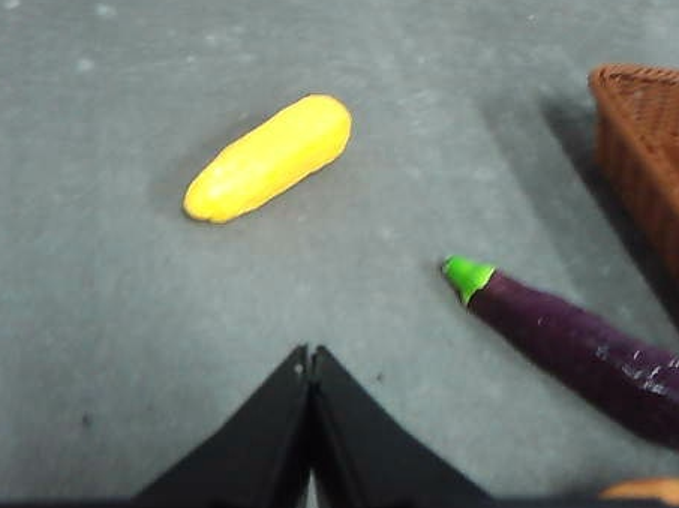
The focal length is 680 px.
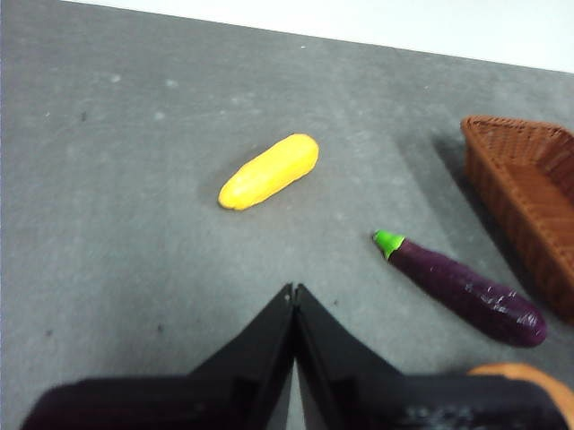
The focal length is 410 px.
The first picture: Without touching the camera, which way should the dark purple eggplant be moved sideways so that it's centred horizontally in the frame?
Left
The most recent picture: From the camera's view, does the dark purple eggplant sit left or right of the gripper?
Right
